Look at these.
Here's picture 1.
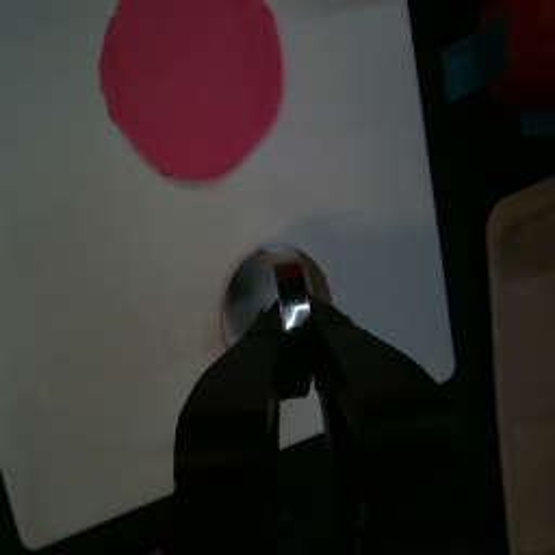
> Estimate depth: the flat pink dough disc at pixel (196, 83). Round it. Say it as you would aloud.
nineteen centimetres
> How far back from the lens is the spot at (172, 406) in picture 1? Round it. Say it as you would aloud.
twenty centimetres
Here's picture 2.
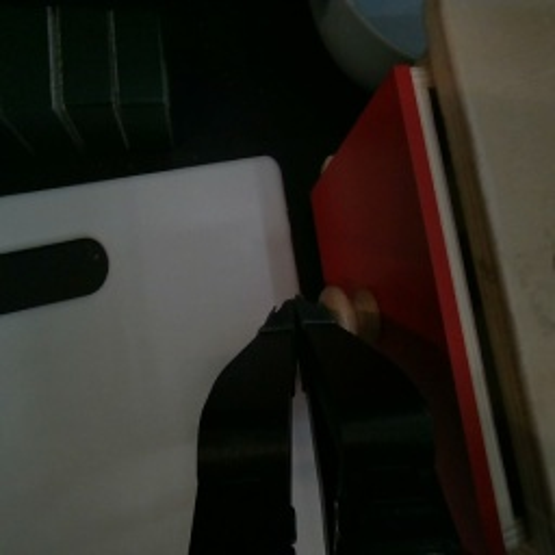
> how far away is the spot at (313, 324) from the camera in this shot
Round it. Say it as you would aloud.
eleven centimetres
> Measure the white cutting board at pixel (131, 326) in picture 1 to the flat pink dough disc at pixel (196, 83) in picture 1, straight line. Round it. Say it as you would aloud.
eleven centimetres
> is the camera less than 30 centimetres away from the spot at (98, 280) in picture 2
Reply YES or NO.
YES
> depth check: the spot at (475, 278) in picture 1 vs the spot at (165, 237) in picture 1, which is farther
the spot at (475, 278) in picture 1
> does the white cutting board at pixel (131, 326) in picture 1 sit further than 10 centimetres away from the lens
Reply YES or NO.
YES
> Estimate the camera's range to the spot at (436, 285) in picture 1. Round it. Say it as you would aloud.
twenty-three centimetres
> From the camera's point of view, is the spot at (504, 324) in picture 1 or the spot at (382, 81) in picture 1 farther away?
the spot at (504, 324) in picture 1
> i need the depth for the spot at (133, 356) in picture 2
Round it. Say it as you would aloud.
eighteen centimetres
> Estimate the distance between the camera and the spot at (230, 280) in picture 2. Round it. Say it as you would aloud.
nineteen centimetres
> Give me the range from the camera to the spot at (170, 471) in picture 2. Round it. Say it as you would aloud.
seventeen centimetres
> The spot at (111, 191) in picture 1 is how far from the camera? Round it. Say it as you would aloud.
eighteen centimetres
